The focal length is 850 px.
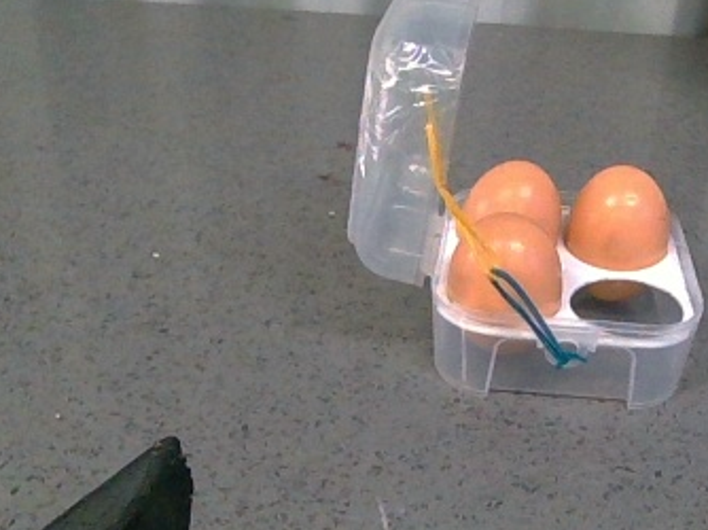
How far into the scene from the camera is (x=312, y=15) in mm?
791

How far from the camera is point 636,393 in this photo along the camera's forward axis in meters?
0.302

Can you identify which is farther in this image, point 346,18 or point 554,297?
point 346,18

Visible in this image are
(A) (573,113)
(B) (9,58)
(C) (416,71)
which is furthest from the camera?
(B) (9,58)

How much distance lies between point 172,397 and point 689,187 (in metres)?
0.314

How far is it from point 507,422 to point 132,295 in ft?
0.579

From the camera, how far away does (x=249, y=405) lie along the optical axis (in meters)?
0.315

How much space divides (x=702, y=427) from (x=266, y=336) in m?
0.175

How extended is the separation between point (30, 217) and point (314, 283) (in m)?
0.161

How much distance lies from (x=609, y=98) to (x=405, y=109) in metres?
0.376

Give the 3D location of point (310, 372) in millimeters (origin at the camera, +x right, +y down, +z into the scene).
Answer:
(-16, 41, 331)

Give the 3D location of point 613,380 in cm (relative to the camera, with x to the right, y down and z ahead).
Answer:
(9.5, 4.2, 30.1)

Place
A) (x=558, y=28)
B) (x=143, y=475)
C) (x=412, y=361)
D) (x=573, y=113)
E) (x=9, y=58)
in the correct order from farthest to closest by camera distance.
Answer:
(x=558, y=28)
(x=9, y=58)
(x=573, y=113)
(x=412, y=361)
(x=143, y=475)

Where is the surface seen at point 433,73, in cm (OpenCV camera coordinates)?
(2.5, -5.9, 26.3)

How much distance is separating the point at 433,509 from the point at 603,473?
60 mm

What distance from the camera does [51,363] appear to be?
0.341 metres

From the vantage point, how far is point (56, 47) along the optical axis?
703 millimetres

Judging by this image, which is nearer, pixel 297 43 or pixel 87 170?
pixel 87 170

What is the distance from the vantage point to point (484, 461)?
0.285m

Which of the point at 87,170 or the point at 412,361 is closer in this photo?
the point at 412,361

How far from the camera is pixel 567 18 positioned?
2.417ft

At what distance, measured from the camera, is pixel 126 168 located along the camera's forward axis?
0.496 meters

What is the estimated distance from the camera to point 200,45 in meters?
0.714
